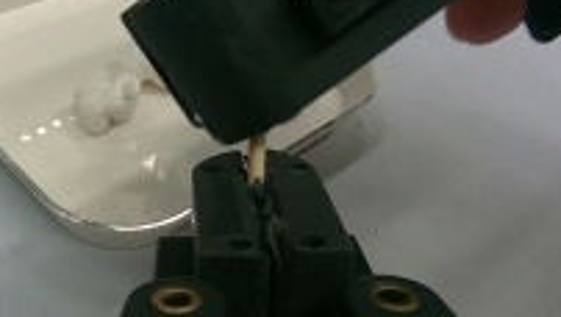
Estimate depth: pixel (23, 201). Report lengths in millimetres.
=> About 190 millimetres.
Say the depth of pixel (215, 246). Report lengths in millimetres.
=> About 79 millimetres.
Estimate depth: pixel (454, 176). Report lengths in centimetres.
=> About 25 centimetres.
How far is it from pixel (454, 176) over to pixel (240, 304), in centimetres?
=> About 18 centimetres.
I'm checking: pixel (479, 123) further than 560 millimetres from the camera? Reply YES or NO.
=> NO.
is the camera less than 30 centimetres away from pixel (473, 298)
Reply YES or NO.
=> YES.
